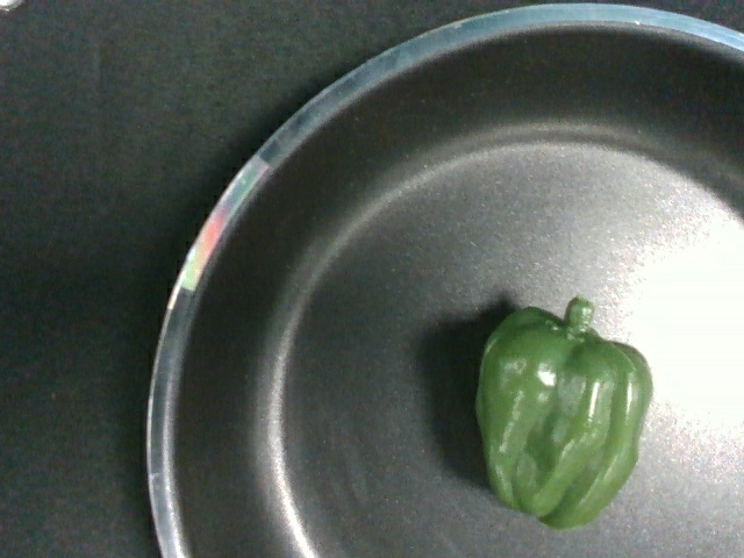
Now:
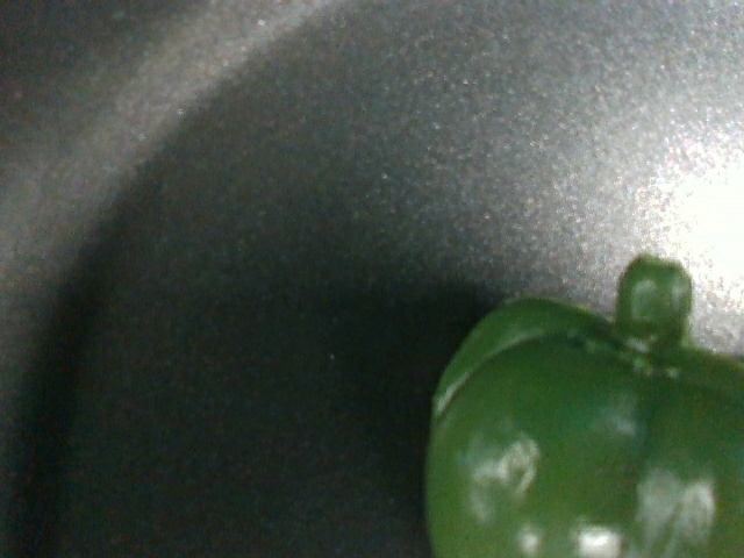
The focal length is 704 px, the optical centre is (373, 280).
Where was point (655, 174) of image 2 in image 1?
[596, 260]
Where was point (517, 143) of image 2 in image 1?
[535, 236]
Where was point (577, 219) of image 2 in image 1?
[558, 275]
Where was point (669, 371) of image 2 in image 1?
[580, 339]
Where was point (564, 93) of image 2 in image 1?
[559, 216]
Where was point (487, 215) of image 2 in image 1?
[517, 267]
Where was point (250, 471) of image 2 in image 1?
[391, 370]
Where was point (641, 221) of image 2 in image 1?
[587, 280]
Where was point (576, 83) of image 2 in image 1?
[565, 212]
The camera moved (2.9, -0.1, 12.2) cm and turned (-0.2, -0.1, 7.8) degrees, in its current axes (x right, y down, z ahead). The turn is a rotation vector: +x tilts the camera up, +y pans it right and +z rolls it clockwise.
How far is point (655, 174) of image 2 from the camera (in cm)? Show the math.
Same point in image 1: (596, 260)
Lens distortion: small
Corrected for the turn = (596, 260) rotated by (0.2, 0.1, -7.8) degrees = (592, 227)
Disparity in x = 592 - 655 = -63 px
Pixels from centre = 592 - 373 = 219 px
Depth = (focal length × move right - pixels from centre × move ahead) / disparity = (704 × 2.9 - 219 × 12.2) / (-63) = (2041.6 - 2671.8) / (-63) = -630.2 / (-63) = 10.0 cm
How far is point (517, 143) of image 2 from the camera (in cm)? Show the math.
Same point in image 1: (535, 236)
Lens distortion: small
Corrected for the turn = (535, 236) rotated by (0.2, 0.1, -7.8) degrees = (529, 212)
Disparity in y = 212 - 143 = 69 px
Pixels from centre = 212 - 280 = -68 px
Depth = (focal length × move down - pixels from centre × move ahead) / disparity = (704 × (-0.1) - (-68) × 12.2) / 69 = (-70.4 - (-829.6)) / 69 = 759.2 / 69 = 11.0 cm
